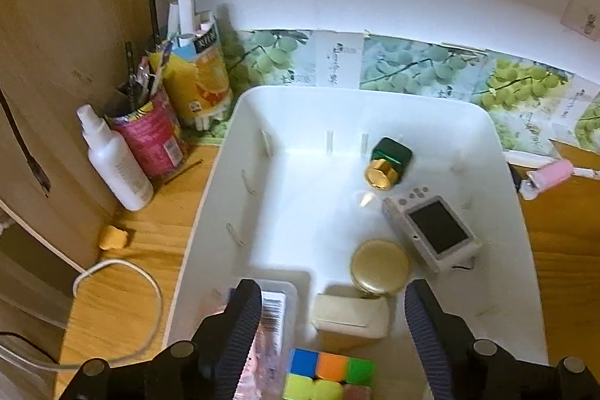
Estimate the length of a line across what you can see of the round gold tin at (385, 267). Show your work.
True size ~ 5.3 cm
Edge pixels: (349, 265), (410, 269)
Size in pixels = sqrt((410 - 349)**2 + (269 - 265)**2) = 61 px
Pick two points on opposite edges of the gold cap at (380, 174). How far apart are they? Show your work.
True size ~ 3.2 cm
Edge pixels: (369, 163), (392, 186)
Size in pixels = sqrt((392 - 369)**2 + (186 - 163)**2) = 33 px
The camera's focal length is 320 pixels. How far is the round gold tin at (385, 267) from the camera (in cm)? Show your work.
Distance = focal length * true size / size in pixels = 320 * 5.3 / 61 = 27.8 cm
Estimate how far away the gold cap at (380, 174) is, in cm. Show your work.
Distance = focal length * true size / size in pixels = 320 * 3.2 / 33 = 31.0 cm
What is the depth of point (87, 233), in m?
0.26
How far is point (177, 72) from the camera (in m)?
0.29
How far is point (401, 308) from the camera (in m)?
0.26
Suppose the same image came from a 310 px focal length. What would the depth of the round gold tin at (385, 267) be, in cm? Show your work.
Distance = focal length * true size / size in pixels = 310 * 5.3 / 61 = 26.9 cm
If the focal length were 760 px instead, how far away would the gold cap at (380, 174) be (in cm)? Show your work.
Distance = focal length * true size / size in pixels = 760 * 3.2 / 33 = 73.7 cm
